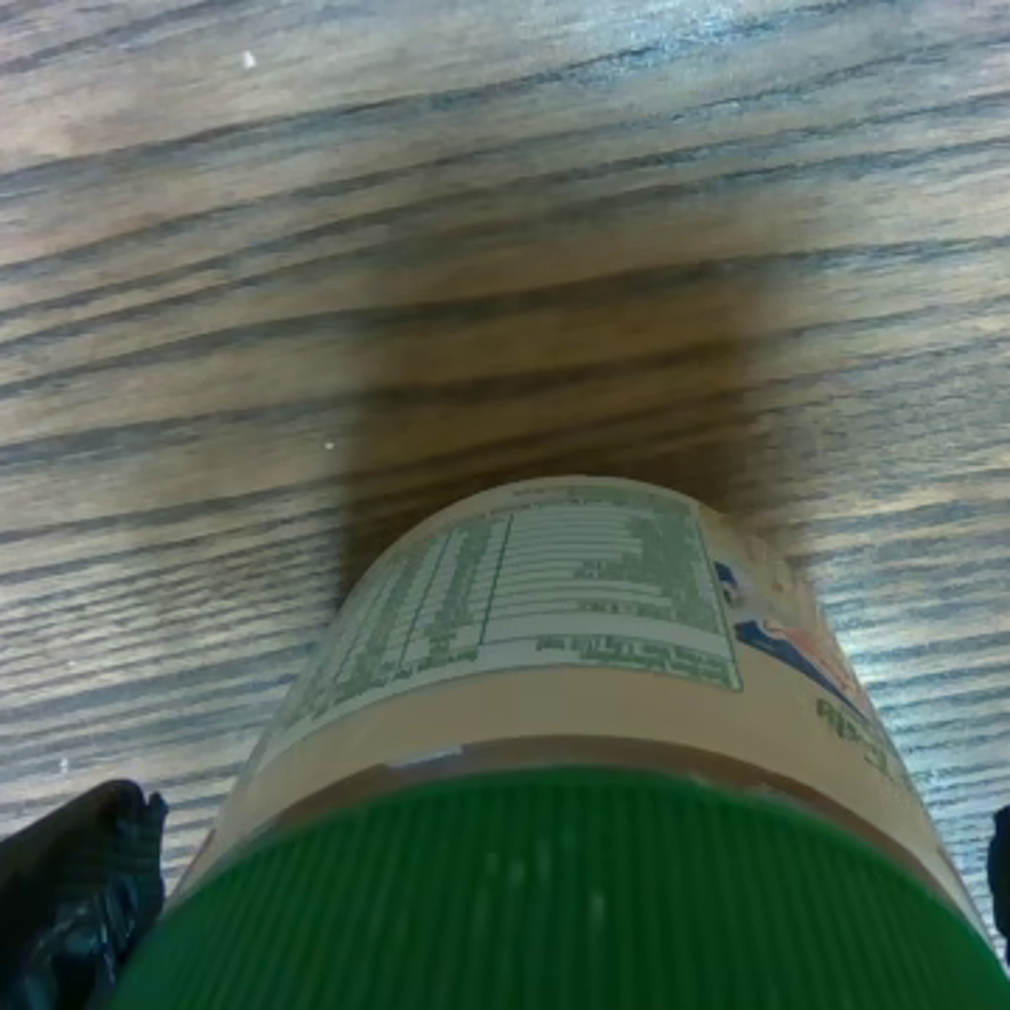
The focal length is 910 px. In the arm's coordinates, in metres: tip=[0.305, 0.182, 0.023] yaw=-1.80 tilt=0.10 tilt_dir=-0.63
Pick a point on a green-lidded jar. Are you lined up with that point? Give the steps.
Green-lidded jar: pixel (573, 803)
Spot straight below the gripper: (591, 681)
Offset right in the image ≈ -0.002 m
Offset up in the image ≈ 0.028 m (measured in the arm's xy plane; from this camera angle, the point appears below the landing spot)
Image right, in the arm's axes = (cos(yaw), sin(yaw)) = (cos(-1.80), sin(-1.80)) = (-0.227, -0.974)
Image up, in the arm's axes = (-sin(yaw), cos(yaw)) = (0.974, -0.227)
Move = offset right × image right + offset up × image up = -0.002 × (-0.227, -0.974) + 0.028 × (0.974, -0.227) = (0.028, -0.004) m
Goal = tip + move = (0.305, 0.182) + (0.028, -0.004) = (0.333, 0.178) m
Distance to move = √(0.028² + (-0.004)²) = 0.028 m
Lined up (within 0.02 m)? 0.028 ≥ 0.02, so no
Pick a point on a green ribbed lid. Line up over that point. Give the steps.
Green ribbed lid: pixel (542, 887)
Spot straight below the gripper: (591, 681)
Offset right in the image ≈ -0.004 m
Offset up in the image ≈ 0.027 m (measured in the arm's xy plane; from this camera angle, the point appears below the landing spot)
Image right, in the arm's axes = (cos(yaw), sin(yaw)) = (cos(-1.80), sin(-1.80)) = (-0.227, -0.974)
Image up, in the arm's axes = (-sin(yaw), cos(yaw)) = (0.974, -0.227)
Move = offset right × image right + offset up × image up = -0.004 × (-0.227, -0.974) + 0.027 × (0.974, -0.227) = (0.027, -0.002) m
Goal = tip + move = (0.305, 0.182) + (0.027, -0.002) = (0.332, 0.180) m
Distance to move = √(0.027² + (-0.002)²) = 0.027 m
Lined up before moving (within 0.02 m)? 0.027 ≥ 0.02, so no
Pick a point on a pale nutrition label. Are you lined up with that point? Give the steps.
Pale nutrition label: pixel (562, 579)
Spot straight below the gripper: (591, 681)
Offset right in the image ≈ -0.004 m
Offset up in the image ≈ 0.030 m
Image right, in the arm's axes = (cos(yaw), sin(yaw)) = (cos(-1.80), sin(-1.80)) = (-0.227, -0.974)
Image up, in the arm's axes = (-sin(yaw), cos(yaw)) = (0.974, -0.227)
Move = offset right × image right + offset up × image up = -0.004 × (-0.227, -0.974) + 0.030 × (0.974, -0.227) = (0.030, -0.003) m
Goal = tip + move = (0.305, 0.182) + (0.030, -0.003) = (0.335, 0.179) m
Distance to move = √(0.030² + (-0.003)²) = 0.030 m
Lined up (within 0.02 m)? 0.030 ≥ 0.02, so no
